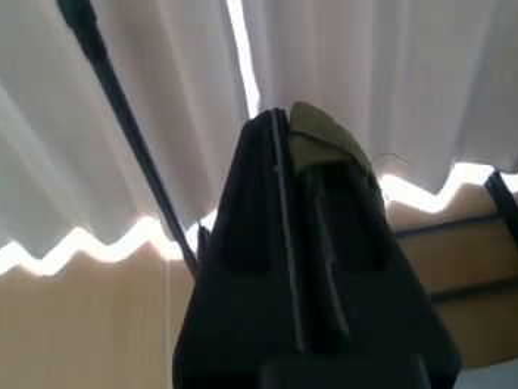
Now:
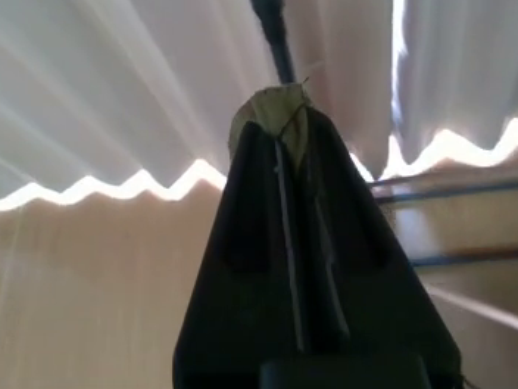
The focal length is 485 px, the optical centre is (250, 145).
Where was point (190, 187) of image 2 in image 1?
[66, 260]
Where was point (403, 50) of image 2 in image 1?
[257, 94]
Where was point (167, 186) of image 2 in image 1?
[40, 259]
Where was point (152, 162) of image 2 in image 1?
[21, 231]
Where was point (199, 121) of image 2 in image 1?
[65, 178]
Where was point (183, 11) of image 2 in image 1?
[32, 54]
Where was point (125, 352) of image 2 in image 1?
out of view
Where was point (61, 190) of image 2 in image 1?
out of view
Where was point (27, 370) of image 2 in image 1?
out of view
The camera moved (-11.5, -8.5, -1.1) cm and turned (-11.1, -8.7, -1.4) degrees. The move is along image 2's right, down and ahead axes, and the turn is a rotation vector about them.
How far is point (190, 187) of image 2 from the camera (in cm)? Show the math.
In image 1: (66, 260)
Lens distortion: small
Corrected for the turn = (66, 260) rotated by (11.1, 8.7, 1.4) degrees = (148, 158)
Shift in x = 148 - 190 = -42 px
Pixels from centre = 148 - 250 = -102 px
Depth = (focal length · move right - pixels from centre · move ahead) / shift = (485 · (-11.5) - (-102) · (-1.1)) / (-42) = (-5577.5 - 112.2) / (-42) = -5689.7 / (-42) = 135.5 cm
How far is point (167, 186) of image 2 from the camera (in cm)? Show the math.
In image 1: (40, 259)
Lens distortion: small
Corrected for the turn = (40, 259) rotated by (11.1, 8.7, 1.4) degrees = (125, 156)
Shift in x = 125 - 167 = -42 px
Pixels from centre = 125 - 250 = -125 px
Depth = (focal length · move right - pixels from centre · move ahead) / shift = (485 · (-11.5) - (-125) · (-1.1)) / (-42) = (-5577.5 - 137.5) / (-42) = -5715 / (-42) = 136.1 cm
